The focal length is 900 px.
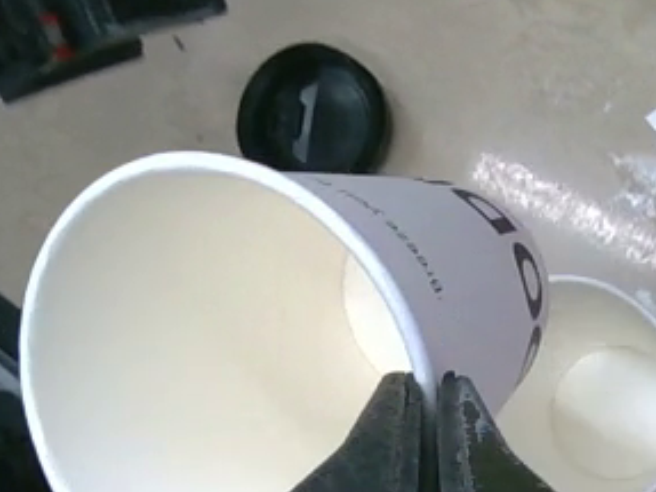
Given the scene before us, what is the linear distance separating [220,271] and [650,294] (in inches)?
12.58

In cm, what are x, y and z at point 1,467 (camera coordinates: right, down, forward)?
(-17.9, 12.3, 51.6)

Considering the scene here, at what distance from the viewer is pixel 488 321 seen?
169 mm

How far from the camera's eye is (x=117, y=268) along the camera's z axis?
0.183 m

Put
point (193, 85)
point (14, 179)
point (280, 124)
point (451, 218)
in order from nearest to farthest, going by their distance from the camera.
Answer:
point (451, 218), point (280, 124), point (193, 85), point (14, 179)

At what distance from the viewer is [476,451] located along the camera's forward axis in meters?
0.104

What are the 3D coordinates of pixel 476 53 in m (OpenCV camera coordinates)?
(0.090, -0.115, 0.540)

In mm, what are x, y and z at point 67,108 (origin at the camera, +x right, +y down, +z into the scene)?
(-192, -102, 704)

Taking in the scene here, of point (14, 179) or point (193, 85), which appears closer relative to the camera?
point (193, 85)

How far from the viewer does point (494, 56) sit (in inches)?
21.03

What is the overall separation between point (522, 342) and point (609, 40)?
35.8 centimetres

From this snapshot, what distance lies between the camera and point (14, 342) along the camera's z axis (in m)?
0.683

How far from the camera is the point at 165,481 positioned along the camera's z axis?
19.0 cm

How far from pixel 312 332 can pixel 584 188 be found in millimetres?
304

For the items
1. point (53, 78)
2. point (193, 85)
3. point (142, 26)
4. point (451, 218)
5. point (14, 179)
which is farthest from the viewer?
point (14, 179)

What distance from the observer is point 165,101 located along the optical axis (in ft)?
2.152

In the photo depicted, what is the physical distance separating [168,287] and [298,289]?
0.123ft

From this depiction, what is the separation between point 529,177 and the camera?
506 mm

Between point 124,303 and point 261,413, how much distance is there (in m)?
0.043

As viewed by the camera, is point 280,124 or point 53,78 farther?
point 280,124

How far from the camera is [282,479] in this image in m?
0.201

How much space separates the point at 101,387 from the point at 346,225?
0.076 m

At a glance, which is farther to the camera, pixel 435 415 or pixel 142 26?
pixel 142 26
